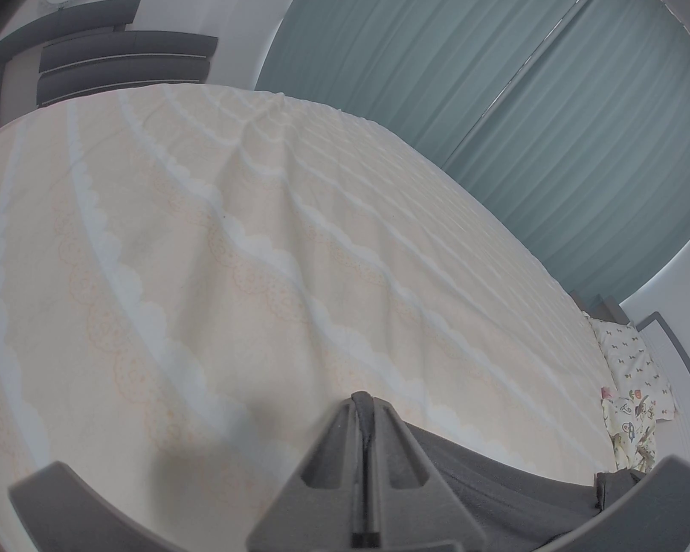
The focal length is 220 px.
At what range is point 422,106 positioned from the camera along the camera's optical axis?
110.3 cm

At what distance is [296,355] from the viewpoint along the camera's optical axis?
9.9 cm

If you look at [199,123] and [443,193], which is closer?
[199,123]

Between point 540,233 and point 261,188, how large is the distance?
1.60 meters

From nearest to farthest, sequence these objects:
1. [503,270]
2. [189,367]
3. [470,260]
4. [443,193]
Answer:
1. [189,367]
2. [470,260]
3. [503,270]
4. [443,193]

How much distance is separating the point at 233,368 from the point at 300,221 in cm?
11.8

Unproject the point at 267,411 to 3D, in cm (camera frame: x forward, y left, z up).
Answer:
(7.8, 3.2, -5.3)

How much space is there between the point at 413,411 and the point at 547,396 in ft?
0.75

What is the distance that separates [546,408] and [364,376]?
24.4 centimetres

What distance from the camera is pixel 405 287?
0.18m

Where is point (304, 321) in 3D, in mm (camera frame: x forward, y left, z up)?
(113, 21, -24)

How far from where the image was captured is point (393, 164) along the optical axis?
462mm

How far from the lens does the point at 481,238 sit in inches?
17.50

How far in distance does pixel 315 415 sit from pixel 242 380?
0.03 metres

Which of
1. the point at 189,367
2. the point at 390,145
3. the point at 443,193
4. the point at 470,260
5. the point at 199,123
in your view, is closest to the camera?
the point at 189,367

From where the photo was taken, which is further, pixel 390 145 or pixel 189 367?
pixel 390 145

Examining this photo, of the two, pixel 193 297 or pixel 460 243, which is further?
pixel 460 243

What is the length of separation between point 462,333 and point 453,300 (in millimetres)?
40

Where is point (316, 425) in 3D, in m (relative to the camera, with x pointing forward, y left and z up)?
(0.081, 0.013, -0.062)

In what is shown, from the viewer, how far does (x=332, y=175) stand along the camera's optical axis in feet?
0.85

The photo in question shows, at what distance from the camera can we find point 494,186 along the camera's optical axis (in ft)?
3.68

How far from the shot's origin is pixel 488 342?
18.7 cm

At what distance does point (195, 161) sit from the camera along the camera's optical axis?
0.528ft
